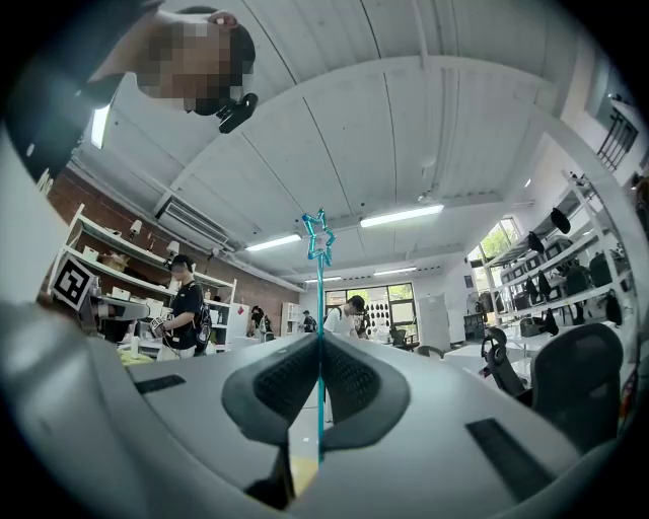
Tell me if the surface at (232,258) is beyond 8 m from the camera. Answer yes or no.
No
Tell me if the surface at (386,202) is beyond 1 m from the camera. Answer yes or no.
Yes
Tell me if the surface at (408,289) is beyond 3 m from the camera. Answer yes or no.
Yes
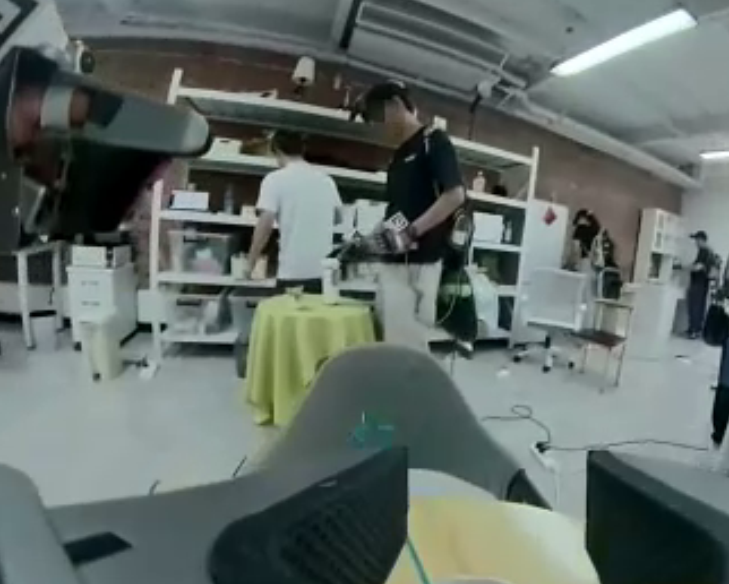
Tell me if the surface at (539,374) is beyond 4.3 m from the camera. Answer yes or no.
No
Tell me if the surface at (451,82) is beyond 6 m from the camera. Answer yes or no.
No
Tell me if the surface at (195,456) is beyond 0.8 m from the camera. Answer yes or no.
Yes
